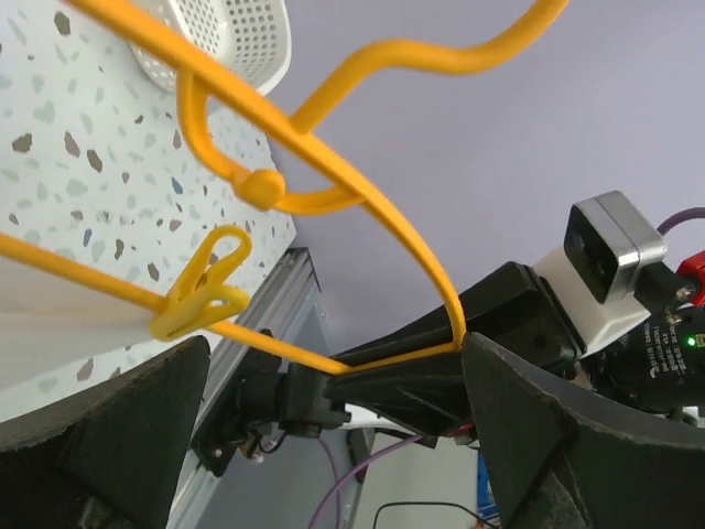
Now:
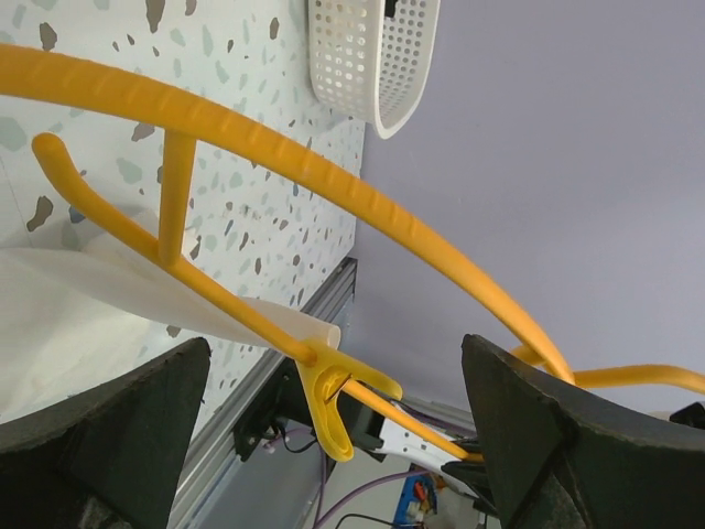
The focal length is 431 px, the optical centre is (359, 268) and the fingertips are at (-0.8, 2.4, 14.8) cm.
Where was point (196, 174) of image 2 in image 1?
[7, 188]
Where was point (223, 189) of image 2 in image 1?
[58, 198]
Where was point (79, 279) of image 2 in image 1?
out of view
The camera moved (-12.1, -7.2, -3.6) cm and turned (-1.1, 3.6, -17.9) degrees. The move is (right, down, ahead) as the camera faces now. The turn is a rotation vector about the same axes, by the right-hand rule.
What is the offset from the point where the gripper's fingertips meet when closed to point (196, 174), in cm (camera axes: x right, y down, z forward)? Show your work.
In image 1: (7, 188)
Lens distortion: small
Without the rotation = (7, 188) rotated by (1.1, -3.6, 17.9) degrees = (4, 60)
Parallax in x = 4 - 196 = -192 px
Pixels from centre = 4 - 359 = -355 px
Depth = (focal length * move right - pixels from centre * move ahead) / parallax = (431 * (-12.1) - (-355) * (-3.6)) / (-192) = (-5215.1 - 1278) / (-192) = -6493.1 / (-192) = 33.8 cm
Right of the camera = (x - centre x) * depth / focal length = (196 - 359) * 33.8 / 431 = -12.8 cm
Down from the camera = (y - centre y) * depth / focal length = (174 - 268) * 33.8 / 431 = -7.4 cm
From the fingertips = (right, down, depth) - fingertips = (-12.8, -7.4, 33.8) - (-0.8, 2.4, 14.8) = (-12.0, -9.8, 19.0) cm
Between the fingers? no
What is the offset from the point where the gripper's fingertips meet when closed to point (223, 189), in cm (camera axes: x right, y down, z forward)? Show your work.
In image 1: (58, 198)
Lens distortion: small
Without the rotation = (58, 198) rotated by (1.1, -3.6, 17.9) degrees = (54, 88)
Parallax in x = 54 - 223 = -169 px
Pixels from centre = 54 - 359 = -305 px
Depth = (focal length * move right - pixels from centre * move ahead) / parallax = (431 * (-12.1) - (-305) * (-3.6)) / (-169) = (-5215.1 - 1098) / (-169) = -6313.1 / (-169) = 37.4 cm
Right of the camera = (x - centre x) * depth / focal length = (223 - 359) * 37.4 / 431 = -11.8 cm
Down from the camera = (y - centre y) * depth / focal length = (189 - 268) * 37.4 / 431 = -6.9 cm
From the fingertips = (right, down, depth) - fingertips = (-11.8, -6.9, 37.4) - (-0.8, 2.4, 14.8) = (-11.0, -9.3, 22.6) cm
Between the fingers? no
